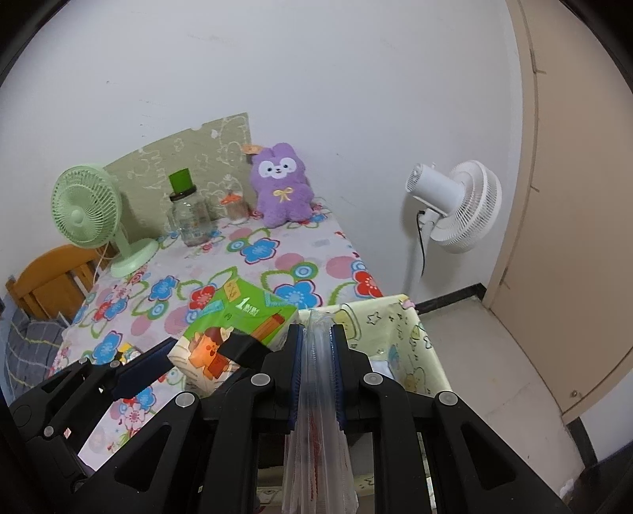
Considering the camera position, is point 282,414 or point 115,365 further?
point 115,365

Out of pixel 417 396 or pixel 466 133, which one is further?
pixel 466 133

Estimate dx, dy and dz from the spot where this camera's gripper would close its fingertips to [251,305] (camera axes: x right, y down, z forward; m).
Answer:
(-0.038, -0.017, 0.007)

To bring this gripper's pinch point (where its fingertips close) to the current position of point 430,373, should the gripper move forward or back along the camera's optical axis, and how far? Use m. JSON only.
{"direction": "forward", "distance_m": 0.022}

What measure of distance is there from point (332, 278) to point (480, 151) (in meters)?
0.81

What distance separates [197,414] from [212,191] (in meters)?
0.67

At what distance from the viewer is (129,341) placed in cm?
31.9

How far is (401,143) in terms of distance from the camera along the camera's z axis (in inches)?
25.02

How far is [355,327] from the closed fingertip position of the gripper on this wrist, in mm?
96

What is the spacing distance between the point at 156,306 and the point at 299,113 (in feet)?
1.86

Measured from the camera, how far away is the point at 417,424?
0.06m

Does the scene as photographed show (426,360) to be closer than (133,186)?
Yes

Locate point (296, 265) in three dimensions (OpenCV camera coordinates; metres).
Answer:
(-0.032, -0.010, 0.431)

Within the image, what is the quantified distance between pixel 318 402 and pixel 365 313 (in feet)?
0.43

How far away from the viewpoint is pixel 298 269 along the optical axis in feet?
1.38

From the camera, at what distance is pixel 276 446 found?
0.15 m

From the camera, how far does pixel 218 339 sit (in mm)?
123

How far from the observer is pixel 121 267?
1.631 ft

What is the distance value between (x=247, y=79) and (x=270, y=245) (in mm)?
442

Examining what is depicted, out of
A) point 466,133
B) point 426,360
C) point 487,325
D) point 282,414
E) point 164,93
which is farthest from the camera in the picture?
point 487,325

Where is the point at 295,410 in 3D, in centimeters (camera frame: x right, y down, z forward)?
(-0.6, 4.5, 7.0)

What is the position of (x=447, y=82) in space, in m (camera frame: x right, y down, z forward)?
(0.427, -0.605, 0.516)

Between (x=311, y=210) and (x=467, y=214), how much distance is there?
400 millimetres

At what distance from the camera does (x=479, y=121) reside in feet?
1.97

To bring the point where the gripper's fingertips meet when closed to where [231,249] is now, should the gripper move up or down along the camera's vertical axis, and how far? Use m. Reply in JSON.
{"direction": "up", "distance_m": 0.084}

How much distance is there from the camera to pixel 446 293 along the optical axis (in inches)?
44.11

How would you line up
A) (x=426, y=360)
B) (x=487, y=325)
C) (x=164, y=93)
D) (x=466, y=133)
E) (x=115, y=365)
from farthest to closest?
(x=487, y=325), (x=466, y=133), (x=164, y=93), (x=426, y=360), (x=115, y=365)
